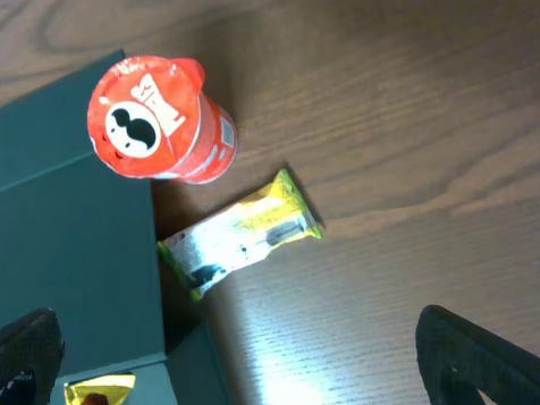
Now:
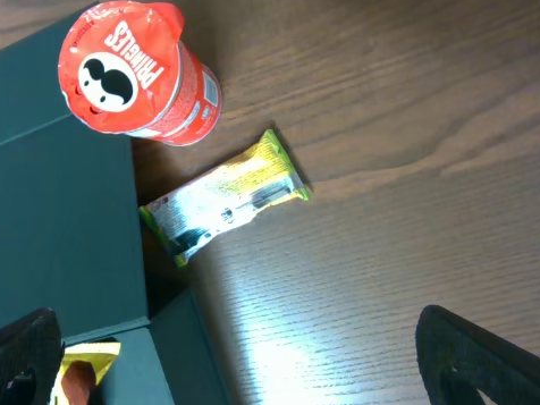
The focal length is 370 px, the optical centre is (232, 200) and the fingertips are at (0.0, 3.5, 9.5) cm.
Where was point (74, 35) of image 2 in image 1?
[103, 87]
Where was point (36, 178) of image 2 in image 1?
[61, 213]
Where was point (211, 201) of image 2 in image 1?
[226, 238]
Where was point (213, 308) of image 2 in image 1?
[228, 342]
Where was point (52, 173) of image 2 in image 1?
[76, 208]
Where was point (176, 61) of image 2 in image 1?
[197, 112]
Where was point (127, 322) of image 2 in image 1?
[144, 358]
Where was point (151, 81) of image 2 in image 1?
[173, 129]
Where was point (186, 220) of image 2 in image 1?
[202, 256]
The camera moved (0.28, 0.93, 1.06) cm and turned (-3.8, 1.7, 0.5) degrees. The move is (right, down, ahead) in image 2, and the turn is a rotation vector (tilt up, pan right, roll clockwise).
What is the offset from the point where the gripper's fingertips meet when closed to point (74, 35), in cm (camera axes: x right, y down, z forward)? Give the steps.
In image 1: (103, 87)
Lens distortion: small
Without the rotation = (103, 87) rotated by (3.8, -1.7, -0.5) degrees = (86, 59)
Disparity in y = 59 - 35 = 24 px
Pixels from centre = 59 - 200 = -141 px
Depth = (focal length * move down - pixels from centre * move ahead) / disparity = (370 * 0.93 - (-141) * 1.06) / 24 = (344.1 - (-149.46)) / 24 = 493.56 / 24 = 20.6 cm
Right of the camera ≈ -8.9 cm
Down from the camera ≈ -9.2 cm
Offset = (right, down, depth) - fingertips = (-8.9, -9.2, 20.6) - (0.0, 3.5, 9.5) = (-8.9, -12.7, 11.1) cm
Between the fingers? no
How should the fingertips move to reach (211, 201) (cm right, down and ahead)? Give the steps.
In image 1: (226, 238)
Lens distortion: small
Without the rotation = (226, 238) rotated by (3.8, -1.7, -0.5) degrees = (215, 213)
Disparity in y = 213 - 201 = 12 px
Pixels from centre = 213 - 200 = 13 px
Depth = (focal length * move down - pixels from centre * move ahead) / disparity = (370 * 0.93 - 13 * 1.06) / 12 = (344.1 - 13.78) / 12 = 330.32 / 12 = 27.5 cm
Right of the camera = (x - centre x) * depth / focal length = (211 - 232) * 27.5 / 370 = -1.6 cm
Down from the camera = (y - centre y) * depth / focal length = (201 - 200) * 27.5 / 370 = 0.1 cm
Offset = (right, down, depth) - fingertips = (-1.6, 0.1, 27.5) - (0.0, 3.5, 9.5) = (-1.6, -3.4, 18.0) cm
Between the fingers? no
